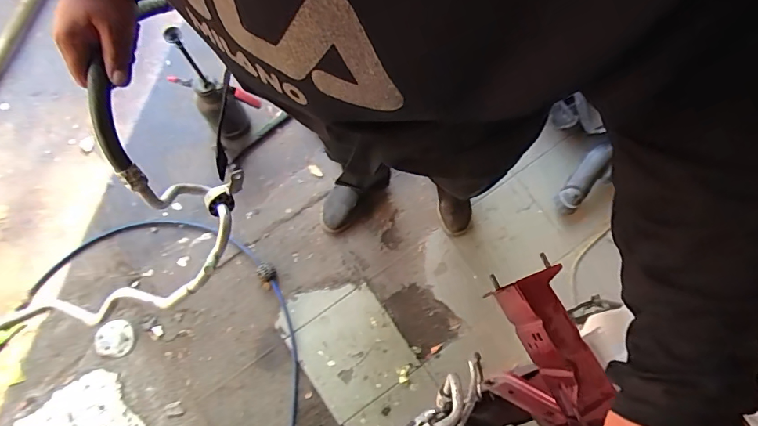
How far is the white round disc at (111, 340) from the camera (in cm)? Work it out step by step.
Edges: (93, 338), (135, 338)
Physical size ≈ 12.9 cm
Size in the image = 135 - 93 = 42 px
Focal length ≈ 460 px
Depth = focal length · physical size / size in the image = 460 · 12.9 / 42 = 141.3 cm
